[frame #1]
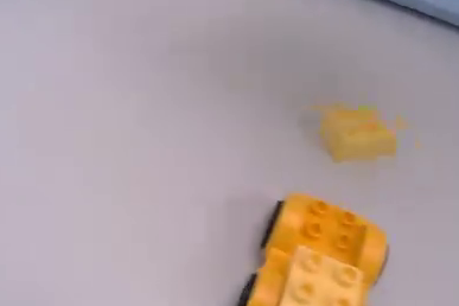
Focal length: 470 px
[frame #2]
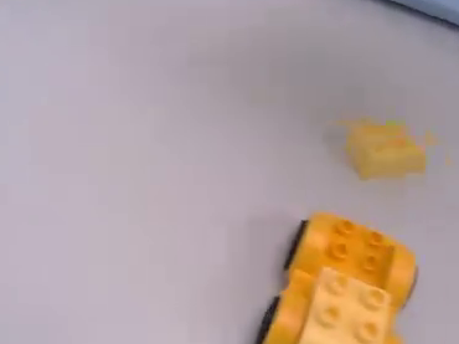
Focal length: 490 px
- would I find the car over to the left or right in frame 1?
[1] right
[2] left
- 1
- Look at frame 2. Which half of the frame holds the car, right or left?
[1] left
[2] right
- 2
